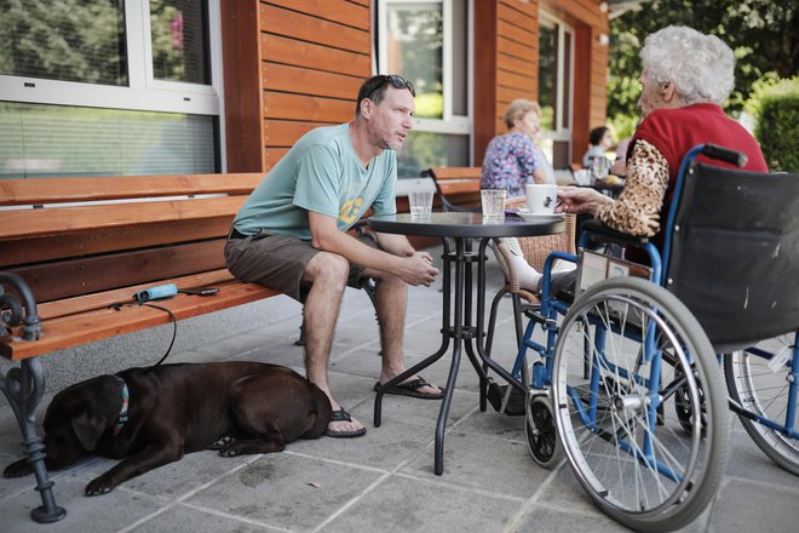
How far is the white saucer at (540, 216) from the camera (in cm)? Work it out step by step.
Edges: (514, 213), (564, 219)
True span: about 18.9 cm
Span in the image = sqrt((564 - 514)^2 + (219 - 213)^2) = 50 px
Focal length: about 750 px
Depth = focal length * true span / span in the image = 750 * 18.9 / 50 = 283.5 cm
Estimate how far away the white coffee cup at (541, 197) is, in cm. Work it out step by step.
Edges: (525, 199), (557, 199)
True span: about 11.6 cm
Span in the image = 557 - 525 = 32 px
Depth = focal length * true span / span in the image = 750 * 11.6 / 32 = 271.9 cm
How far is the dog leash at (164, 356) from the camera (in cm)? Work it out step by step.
Edges: (121, 301), (163, 362)
True span: about 26.9 cm
Span in the image = sqrt((163 - 121)^2 + (362 - 301)^2) = 74 px
Depth = focal length * true span / span in the image = 750 * 26.9 / 74 = 272.6 cm
